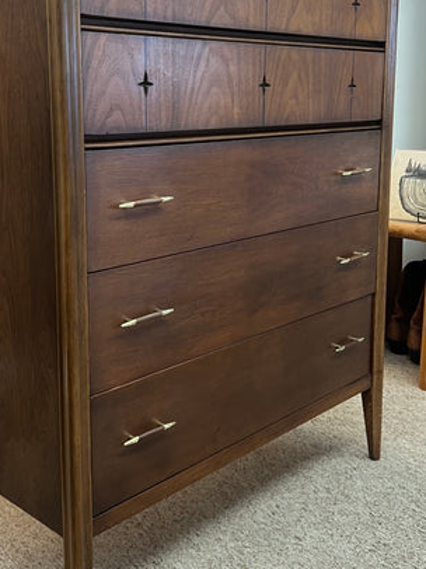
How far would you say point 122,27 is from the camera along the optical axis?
107 centimetres

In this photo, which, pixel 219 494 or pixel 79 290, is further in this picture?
pixel 219 494

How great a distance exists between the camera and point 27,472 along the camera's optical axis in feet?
4.17

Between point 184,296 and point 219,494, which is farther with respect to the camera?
point 219,494

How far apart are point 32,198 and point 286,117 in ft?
1.96

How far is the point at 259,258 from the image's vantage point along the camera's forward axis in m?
1.45

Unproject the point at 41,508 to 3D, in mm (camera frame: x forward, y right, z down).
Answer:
(1259, -308, 398)

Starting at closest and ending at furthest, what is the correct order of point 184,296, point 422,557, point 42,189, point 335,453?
point 42,189 → point 184,296 → point 422,557 → point 335,453

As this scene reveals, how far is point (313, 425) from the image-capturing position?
2141mm

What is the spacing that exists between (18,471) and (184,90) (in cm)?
76

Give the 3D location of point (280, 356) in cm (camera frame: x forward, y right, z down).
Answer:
(158, 15, 16)

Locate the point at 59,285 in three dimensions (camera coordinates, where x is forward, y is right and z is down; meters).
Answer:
(1.09, -0.24, 0.00)

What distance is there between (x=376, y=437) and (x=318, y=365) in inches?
14.3

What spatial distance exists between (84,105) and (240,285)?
54 cm

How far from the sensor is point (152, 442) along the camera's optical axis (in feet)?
4.27

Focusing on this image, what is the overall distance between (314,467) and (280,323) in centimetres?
54

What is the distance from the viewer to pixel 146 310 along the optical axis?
1.23 meters

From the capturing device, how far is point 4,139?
1132mm

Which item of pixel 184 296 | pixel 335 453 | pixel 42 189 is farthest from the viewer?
pixel 335 453

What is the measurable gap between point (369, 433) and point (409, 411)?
1.22 ft

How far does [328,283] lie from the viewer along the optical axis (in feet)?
5.49

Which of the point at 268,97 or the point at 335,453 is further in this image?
the point at 335,453

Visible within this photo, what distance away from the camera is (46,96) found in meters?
1.03
